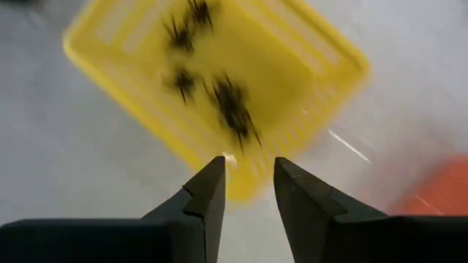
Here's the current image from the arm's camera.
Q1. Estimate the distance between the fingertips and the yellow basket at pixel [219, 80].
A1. 4.0 inches.

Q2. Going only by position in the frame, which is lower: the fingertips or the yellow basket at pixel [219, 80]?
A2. The fingertips.

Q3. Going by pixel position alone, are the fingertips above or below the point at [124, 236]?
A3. Above.

